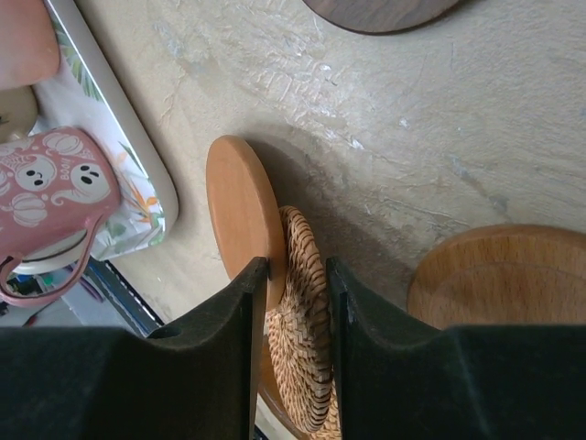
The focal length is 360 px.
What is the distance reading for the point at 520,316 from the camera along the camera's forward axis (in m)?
0.12

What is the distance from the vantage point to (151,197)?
0.929 ft

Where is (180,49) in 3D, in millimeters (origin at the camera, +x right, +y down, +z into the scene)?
(-60, -90, 182)

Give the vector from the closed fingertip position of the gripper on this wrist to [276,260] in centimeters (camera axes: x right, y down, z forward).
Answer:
(-0.8, -0.1, 0.1)

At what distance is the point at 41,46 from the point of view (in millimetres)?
251

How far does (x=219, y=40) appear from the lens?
0.16 metres

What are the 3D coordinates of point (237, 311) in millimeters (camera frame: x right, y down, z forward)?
(-16, 22, 91)

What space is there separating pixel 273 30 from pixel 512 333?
139 millimetres

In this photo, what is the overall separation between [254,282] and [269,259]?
0.04 metres

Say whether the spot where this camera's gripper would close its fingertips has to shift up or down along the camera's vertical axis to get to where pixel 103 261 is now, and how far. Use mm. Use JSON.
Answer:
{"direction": "down", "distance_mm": 37}

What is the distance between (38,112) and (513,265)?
0.43 metres

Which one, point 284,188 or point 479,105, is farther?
point 284,188

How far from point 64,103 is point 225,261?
23.2 centimetres

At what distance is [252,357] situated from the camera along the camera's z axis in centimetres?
9.4

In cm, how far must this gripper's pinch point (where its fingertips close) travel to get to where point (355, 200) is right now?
3.6

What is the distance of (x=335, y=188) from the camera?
0.15m

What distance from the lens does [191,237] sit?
278 millimetres

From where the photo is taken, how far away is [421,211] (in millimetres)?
132

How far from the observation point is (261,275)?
4.86 inches

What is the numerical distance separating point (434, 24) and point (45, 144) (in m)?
0.30

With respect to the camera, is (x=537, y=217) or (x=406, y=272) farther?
(x=406, y=272)

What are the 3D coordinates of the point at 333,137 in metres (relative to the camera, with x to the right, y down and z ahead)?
(0.014, -0.035, 0.143)

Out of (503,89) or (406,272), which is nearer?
(503,89)

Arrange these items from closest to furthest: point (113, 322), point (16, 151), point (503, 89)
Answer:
point (503, 89) → point (16, 151) → point (113, 322)

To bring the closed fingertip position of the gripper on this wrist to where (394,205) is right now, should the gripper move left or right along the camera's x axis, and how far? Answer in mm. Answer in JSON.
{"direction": "right", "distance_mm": 38}

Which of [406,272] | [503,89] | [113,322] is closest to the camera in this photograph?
[503,89]

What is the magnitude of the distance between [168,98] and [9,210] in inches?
5.96
